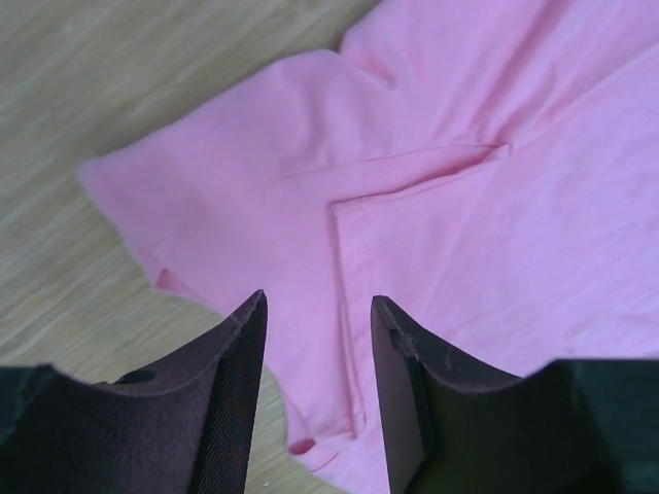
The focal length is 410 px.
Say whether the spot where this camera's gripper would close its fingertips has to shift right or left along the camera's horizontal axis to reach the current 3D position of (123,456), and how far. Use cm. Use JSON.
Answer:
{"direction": "left", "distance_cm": 2.1}

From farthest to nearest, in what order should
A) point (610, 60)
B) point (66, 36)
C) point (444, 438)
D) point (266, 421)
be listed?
point (266, 421) > point (610, 60) > point (66, 36) > point (444, 438)

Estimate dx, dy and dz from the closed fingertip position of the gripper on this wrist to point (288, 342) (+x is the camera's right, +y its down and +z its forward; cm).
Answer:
(-2.4, 4.2, 11.4)

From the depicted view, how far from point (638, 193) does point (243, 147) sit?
24.6cm

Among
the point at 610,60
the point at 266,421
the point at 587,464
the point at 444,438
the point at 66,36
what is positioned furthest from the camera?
the point at 266,421

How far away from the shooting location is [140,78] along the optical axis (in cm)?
21.4

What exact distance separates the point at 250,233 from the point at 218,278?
0.035 m

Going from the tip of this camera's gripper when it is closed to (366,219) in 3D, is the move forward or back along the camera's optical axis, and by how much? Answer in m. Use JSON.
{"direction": "forward", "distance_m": 0.095}

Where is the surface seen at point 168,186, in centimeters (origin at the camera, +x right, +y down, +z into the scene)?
(-9.3, -3.6, 23.1)

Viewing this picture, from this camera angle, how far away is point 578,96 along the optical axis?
232 millimetres

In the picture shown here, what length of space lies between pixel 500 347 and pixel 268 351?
158mm

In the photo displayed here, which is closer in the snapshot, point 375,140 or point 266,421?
point 375,140

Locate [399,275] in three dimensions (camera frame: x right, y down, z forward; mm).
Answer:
(43, 16, 256)

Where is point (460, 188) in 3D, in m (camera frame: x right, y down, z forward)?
(0.078, -0.036, 0.241)

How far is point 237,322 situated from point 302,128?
145 mm

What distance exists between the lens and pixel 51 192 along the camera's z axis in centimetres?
22.7

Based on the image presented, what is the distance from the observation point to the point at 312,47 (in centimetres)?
21.5

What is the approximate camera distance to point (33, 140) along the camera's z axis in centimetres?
21.8

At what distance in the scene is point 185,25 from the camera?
20.8 centimetres

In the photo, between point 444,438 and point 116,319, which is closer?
point 444,438

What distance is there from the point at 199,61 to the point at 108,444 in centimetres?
21.4

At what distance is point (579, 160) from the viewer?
243 mm

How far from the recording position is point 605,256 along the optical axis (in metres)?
0.262

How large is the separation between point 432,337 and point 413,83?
168mm

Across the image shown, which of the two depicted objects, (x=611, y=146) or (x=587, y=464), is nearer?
(x=587, y=464)

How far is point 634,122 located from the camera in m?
0.239

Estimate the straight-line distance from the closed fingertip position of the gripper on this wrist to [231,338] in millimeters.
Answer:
55
